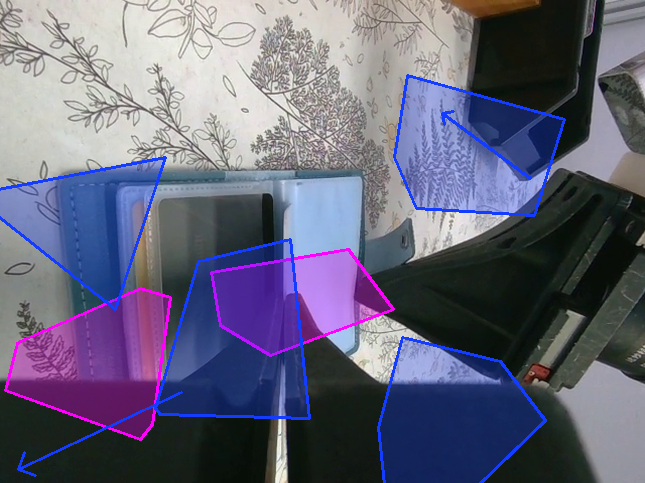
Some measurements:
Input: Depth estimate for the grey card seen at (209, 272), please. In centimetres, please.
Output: 15.1
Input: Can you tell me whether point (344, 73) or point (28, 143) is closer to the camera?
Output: point (28, 143)
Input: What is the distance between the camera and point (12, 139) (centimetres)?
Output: 10.4
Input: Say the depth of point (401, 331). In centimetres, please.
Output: 30.8
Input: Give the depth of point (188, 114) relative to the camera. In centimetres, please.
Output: 14.8
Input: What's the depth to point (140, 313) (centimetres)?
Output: 13.1
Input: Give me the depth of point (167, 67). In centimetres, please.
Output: 13.9
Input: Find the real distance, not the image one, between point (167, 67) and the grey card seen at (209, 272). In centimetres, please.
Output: 7.0
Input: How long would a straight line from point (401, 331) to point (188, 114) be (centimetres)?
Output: 21.8
